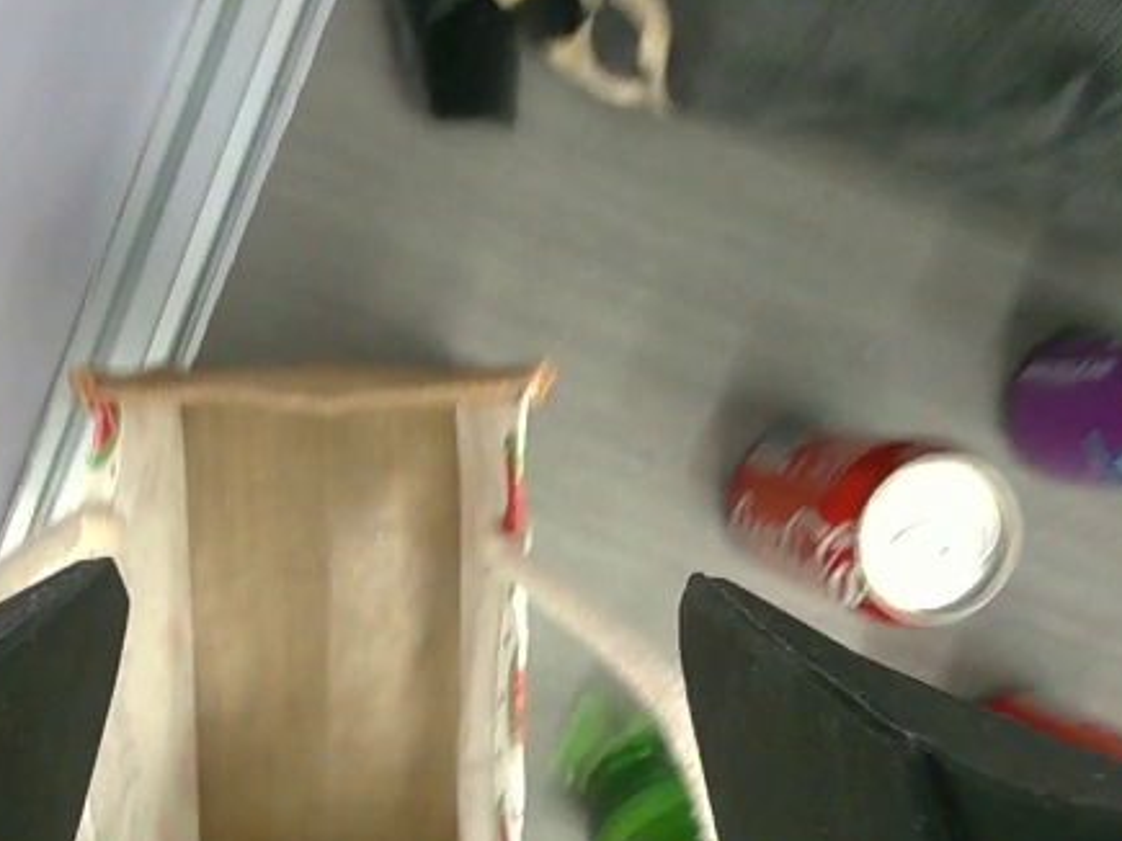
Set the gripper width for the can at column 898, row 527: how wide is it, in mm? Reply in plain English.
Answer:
The can at column 898, row 527 is approximately 60 millimetres in width.
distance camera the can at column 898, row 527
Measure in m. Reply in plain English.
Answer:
The camera is separated from the can at column 898, row 527 by 0.328 metres.
